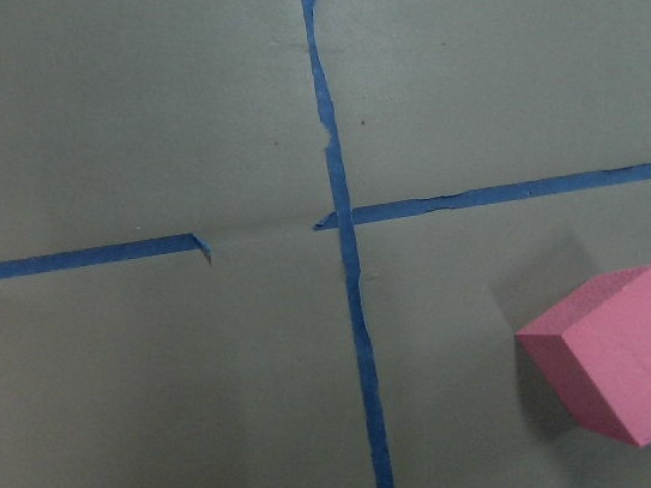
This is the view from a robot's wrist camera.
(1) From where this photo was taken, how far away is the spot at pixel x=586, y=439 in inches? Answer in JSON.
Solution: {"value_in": 12.4}
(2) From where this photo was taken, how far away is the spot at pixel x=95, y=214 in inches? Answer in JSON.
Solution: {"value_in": 13.0}
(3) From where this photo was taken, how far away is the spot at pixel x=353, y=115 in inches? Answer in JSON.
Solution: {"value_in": 13.4}
